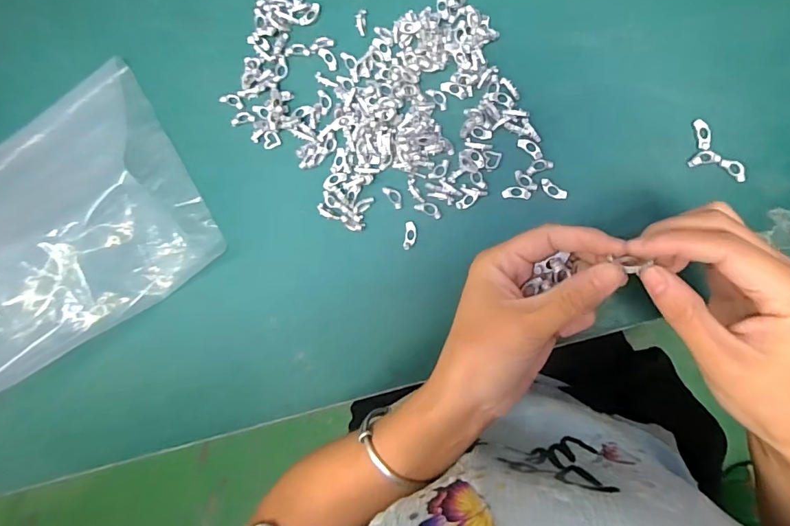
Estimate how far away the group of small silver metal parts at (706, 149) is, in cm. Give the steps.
Opposite edges: (687, 159), (746, 178)
Real size ≈ 4.4 cm
Apparent size = √((746 − 687)² + (178 − 159)²) = 62 px
Focal length ≈ 450 px
Depth = focal length × real size ÷ apparent size = 450 × 4.4 ÷ 62 = 31.9 cm
